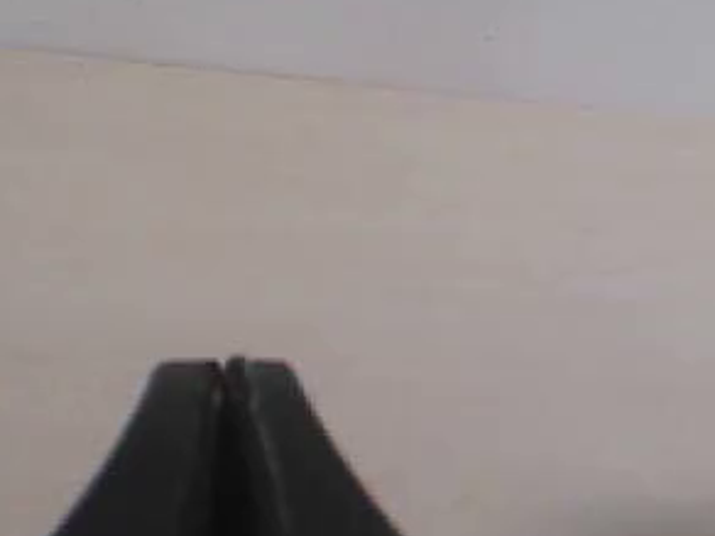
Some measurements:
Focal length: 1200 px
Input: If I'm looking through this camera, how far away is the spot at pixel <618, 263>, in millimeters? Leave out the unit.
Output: 662
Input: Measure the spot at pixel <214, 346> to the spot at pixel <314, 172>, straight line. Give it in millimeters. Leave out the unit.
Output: 181
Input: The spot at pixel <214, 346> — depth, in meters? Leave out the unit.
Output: 0.487
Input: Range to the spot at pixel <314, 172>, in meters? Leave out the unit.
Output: 0.645
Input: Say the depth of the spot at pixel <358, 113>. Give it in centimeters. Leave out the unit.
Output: 72.8
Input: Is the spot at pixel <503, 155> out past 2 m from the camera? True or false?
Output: False.
